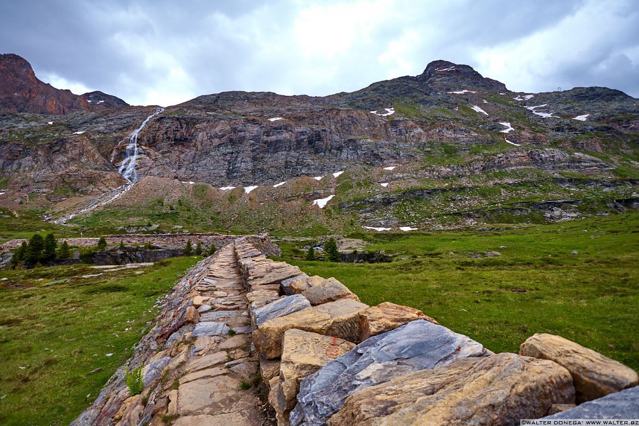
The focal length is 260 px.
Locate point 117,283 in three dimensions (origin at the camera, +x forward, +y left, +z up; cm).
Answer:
(3066, 2352, -815)

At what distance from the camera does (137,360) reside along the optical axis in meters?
12.6

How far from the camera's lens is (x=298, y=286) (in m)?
12.1

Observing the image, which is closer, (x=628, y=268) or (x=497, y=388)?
(x=497, y=388)

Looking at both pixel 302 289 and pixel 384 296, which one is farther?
pixel 384 296

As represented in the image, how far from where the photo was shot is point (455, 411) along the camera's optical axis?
376cm

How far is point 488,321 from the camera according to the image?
14.1 metres

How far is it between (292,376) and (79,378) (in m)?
13.8

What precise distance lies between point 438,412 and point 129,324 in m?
22.4

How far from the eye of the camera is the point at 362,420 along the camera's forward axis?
407 cm

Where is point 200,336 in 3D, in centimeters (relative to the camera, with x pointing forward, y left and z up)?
(1084, 490, -509)

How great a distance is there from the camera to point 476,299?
57.6ft

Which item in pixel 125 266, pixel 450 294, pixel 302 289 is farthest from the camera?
pixel 125 266

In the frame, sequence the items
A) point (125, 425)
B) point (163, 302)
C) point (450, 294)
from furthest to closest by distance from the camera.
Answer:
1. point (163, 302)
2. point (450, 294)
3. point (125, 425)

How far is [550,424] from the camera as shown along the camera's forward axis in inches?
130

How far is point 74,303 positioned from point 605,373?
34.5 meters

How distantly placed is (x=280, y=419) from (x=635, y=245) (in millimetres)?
53242

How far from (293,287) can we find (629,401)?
10649mm

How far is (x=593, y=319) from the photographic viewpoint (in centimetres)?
1330

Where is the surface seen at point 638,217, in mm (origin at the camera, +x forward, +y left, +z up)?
(63000, -76224, -1083)

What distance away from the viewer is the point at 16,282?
113 ft

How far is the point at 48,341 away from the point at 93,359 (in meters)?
5.64

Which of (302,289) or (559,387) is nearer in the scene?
(559,387)
